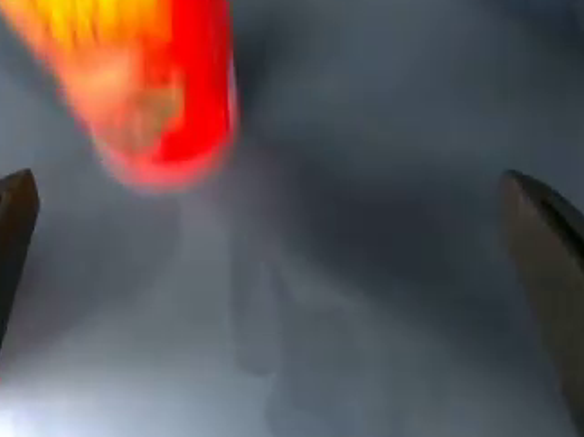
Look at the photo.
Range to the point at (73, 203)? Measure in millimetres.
Roughly 246 millimetres
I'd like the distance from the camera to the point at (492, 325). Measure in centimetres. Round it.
Roughly 24 centimetres
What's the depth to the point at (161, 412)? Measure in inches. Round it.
Roughly 9 inches
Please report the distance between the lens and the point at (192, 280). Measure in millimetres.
Roughly 239 millimetres
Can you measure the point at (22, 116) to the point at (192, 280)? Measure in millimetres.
Roughly 110 millimetres
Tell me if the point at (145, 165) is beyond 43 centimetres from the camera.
Nope
